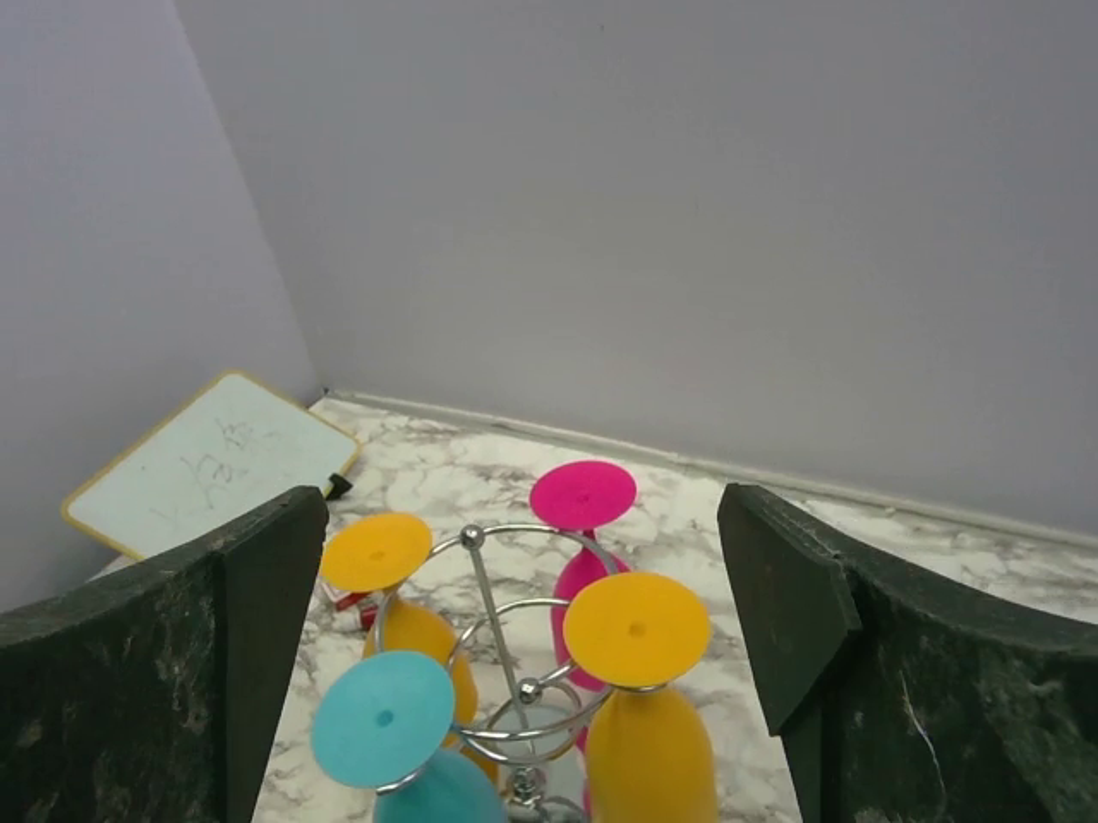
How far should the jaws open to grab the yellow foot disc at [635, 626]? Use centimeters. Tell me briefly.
Just about 7.3 centimeters.
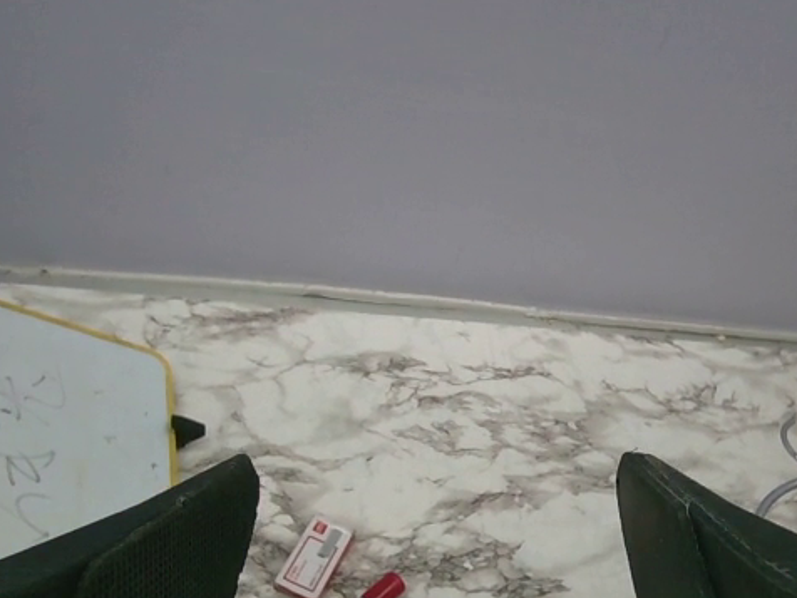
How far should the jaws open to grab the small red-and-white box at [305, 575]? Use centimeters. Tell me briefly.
Just about 3.7 centimeters.
